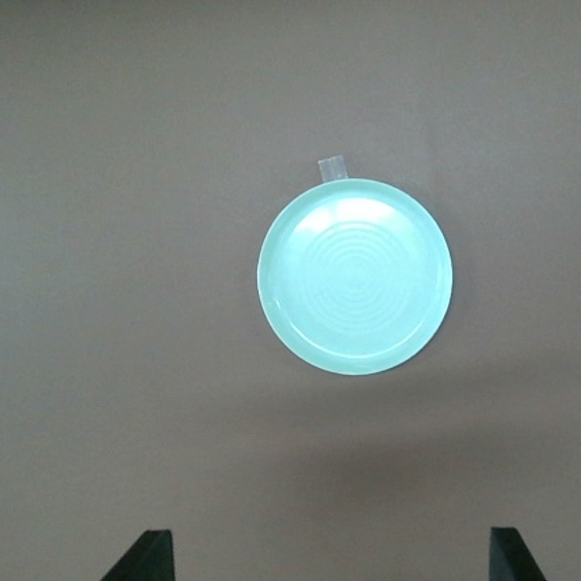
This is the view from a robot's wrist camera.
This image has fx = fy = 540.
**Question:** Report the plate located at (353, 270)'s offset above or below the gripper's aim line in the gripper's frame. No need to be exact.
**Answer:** 10 centimeters up

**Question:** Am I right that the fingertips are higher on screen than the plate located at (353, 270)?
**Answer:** no

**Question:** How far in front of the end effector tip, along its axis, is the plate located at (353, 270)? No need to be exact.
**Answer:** 36 centimeters

